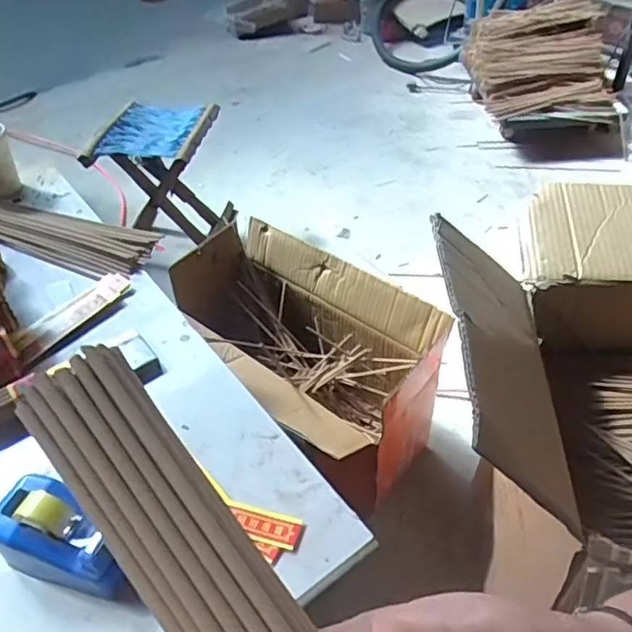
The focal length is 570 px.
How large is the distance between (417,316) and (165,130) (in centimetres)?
79.3

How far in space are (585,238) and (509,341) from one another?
24.4 centimetres

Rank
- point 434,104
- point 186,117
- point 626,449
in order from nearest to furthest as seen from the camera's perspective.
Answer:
point 626,449, point 186,117, point 434,104

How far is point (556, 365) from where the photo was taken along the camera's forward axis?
68.4 cm

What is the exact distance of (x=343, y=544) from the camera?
43.1cm

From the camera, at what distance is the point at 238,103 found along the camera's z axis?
2.022 metres

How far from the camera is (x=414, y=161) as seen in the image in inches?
65.91

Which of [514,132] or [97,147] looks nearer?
[97,147]

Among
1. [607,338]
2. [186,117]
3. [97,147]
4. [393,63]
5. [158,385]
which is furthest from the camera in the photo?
[393,63]

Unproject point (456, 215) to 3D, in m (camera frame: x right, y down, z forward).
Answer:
(0.375, -0.267, 1.511)

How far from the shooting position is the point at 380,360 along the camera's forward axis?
2.896 ft

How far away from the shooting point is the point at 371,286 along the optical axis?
85.4cm

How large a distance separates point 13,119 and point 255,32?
114.7cm

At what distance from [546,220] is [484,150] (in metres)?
1.042

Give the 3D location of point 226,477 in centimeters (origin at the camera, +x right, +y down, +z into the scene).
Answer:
(-7.4, 13.5, 47.3)

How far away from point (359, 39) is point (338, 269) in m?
1.869

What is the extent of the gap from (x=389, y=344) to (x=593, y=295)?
30.6 cm

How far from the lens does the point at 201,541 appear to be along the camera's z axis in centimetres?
16.5

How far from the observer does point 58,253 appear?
2.320 feet

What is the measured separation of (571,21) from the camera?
181.0cm

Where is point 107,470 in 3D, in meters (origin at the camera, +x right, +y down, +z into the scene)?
(-0.063, 0.047, 0.172)

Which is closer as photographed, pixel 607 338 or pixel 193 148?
pixel 607 338

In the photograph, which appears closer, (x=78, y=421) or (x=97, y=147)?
(x=78, y=421)
